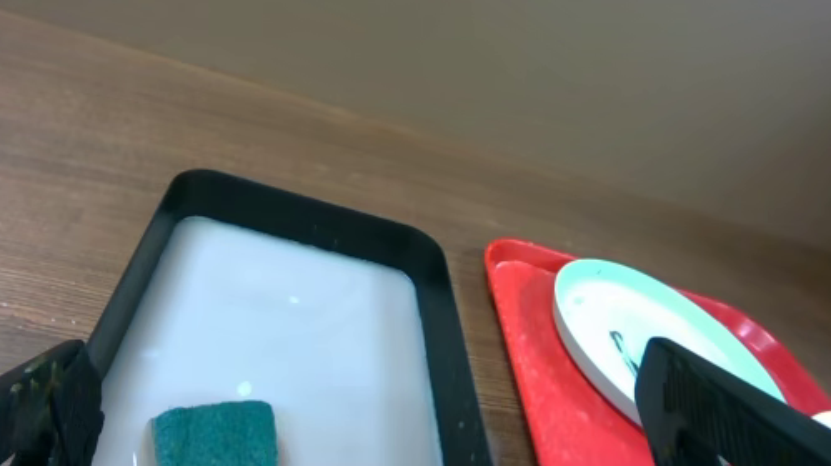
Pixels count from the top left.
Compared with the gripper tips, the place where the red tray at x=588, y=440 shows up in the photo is lower.
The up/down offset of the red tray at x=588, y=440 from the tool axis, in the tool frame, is 21.3 centimeters down.
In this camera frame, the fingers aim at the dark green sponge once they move down.
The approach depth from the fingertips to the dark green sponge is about 7.4 centimeters.
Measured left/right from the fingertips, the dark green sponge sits 6.1 centimeters left.
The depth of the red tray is 32.5 centimeters.
